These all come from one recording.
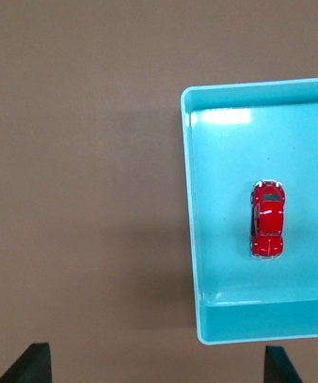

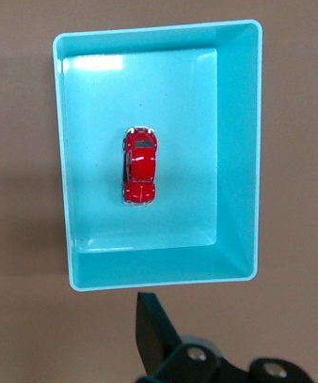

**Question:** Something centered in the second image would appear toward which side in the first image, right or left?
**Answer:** right

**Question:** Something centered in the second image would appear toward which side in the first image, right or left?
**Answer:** right

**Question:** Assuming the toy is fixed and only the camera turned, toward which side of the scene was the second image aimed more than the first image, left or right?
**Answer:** right

